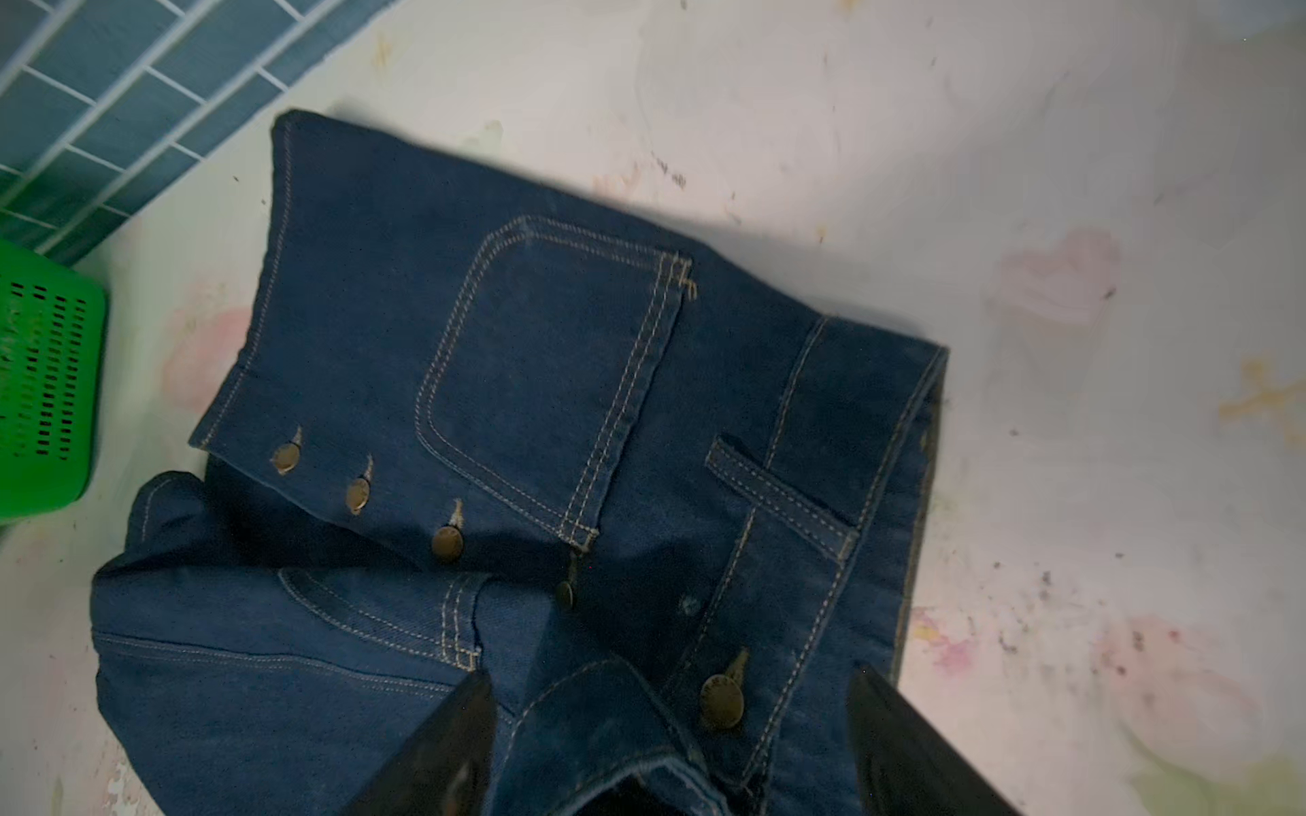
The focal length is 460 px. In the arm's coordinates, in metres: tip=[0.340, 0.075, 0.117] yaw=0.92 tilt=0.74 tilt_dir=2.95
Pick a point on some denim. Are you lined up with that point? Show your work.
Denim: at (505, 352)
Spot straight below the gripper: (752, 602)
Error right in the picture ≈ -0.126 m
Error up in the picture ≈ 0.110 m
Picture right, in the arm's axes = (cos(yaw), sin(yaw)) = (cos(0.92), sin(0.92)) = (0.606, 0.796)
Picture up, in the arm's axes = (-sin(yaw), cos(yaw)) = (-0.796, 0.606)
Move = error right × picture right + error up × picture up = -0.126 × (0.606, 0.796) + 0.110 × (-0.796, 0.606) = (-0.164, -0.034) m
New position = tip + move = (0.340, 0.075) + (-0.164, -0.034) = (0.176, 0.041) m
Length of the move = √((-0.164)² + (-0.034)²) = 0.167 m
Lined up (within 0.02 m)? 0.167 ≥ 0.02, so no
